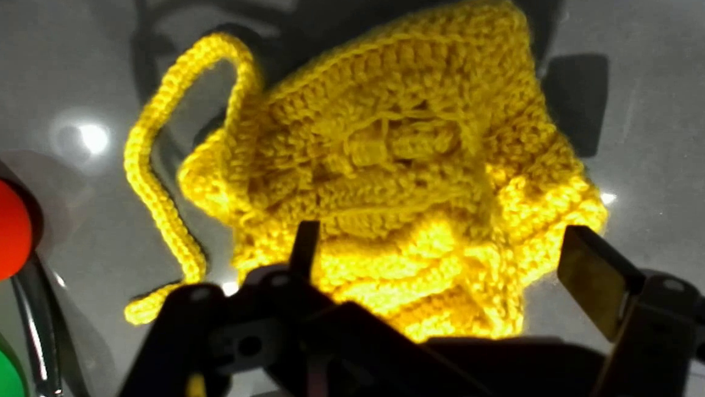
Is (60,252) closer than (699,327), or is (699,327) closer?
(699,327)

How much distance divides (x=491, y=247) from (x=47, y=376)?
286mm

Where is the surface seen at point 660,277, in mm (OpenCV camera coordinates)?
(82, 21, 119)

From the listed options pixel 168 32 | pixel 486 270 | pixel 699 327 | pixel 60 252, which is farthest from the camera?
pixel 60 252

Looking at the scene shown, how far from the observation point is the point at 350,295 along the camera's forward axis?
8.27 inches

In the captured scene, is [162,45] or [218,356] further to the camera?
[162,45]

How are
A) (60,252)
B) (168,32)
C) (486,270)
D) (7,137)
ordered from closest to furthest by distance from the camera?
1. (486,270)
2. (168,32)
3. (7,137)
4. (60,252)

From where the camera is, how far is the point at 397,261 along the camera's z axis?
0.194 metres

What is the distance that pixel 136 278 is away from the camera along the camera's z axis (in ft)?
0.895

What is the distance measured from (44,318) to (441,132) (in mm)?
267

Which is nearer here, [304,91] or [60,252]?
[304,91]

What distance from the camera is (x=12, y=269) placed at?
0.254m

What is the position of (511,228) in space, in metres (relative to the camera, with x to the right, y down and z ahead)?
(0.070, 0.013, 0.196)

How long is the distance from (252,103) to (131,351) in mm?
198

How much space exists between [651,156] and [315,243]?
6.81 inches

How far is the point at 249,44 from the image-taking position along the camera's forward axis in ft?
0.710

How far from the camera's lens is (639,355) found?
0.271ft

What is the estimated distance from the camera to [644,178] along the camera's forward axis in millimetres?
213

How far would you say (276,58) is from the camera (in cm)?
21.7

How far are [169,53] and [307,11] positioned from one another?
0.073m

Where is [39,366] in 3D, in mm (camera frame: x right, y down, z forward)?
(-195, 105, 285)

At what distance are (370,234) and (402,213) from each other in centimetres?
1.8

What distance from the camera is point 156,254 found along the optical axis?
0.265m
